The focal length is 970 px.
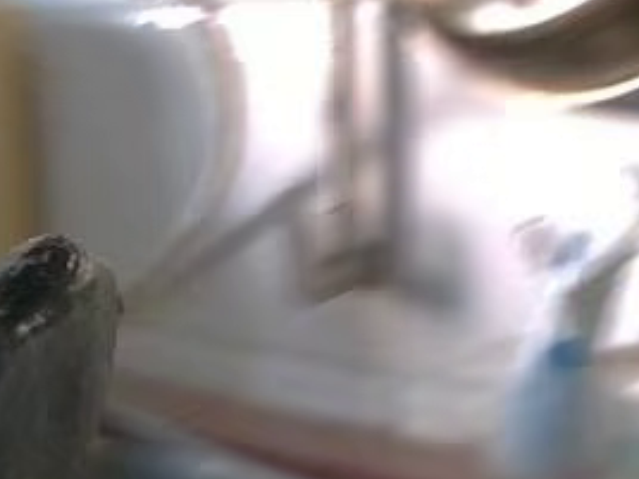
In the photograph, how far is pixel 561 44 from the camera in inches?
18.04

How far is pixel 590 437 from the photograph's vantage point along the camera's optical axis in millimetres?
448

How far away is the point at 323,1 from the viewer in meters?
0.60

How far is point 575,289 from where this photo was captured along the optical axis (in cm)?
46.3

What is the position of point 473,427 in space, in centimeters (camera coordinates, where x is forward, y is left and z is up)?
(58.7, -9.5, -11.5)

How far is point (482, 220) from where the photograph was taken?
565 mm

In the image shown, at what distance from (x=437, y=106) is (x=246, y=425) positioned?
0.24m

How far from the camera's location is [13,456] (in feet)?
0.24

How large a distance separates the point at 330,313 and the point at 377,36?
0.593ft

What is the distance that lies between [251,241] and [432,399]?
0.16 meters

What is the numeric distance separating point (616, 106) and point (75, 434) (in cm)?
47.0

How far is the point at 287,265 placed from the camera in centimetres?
64.2

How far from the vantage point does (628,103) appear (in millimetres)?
504

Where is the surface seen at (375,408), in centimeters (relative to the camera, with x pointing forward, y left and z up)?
(62.2, -3.7, -10.9)

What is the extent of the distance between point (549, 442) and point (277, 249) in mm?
232

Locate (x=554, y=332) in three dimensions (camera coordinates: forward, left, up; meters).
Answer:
(0.480, -0.119, -0.047)

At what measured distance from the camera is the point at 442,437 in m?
0.60
